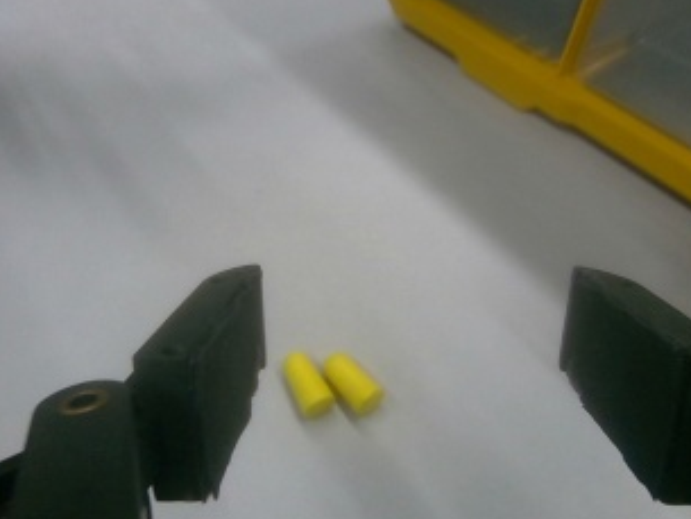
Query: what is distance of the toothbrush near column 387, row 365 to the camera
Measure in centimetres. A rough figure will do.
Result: Not visible.
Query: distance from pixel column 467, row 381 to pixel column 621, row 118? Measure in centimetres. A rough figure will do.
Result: 16
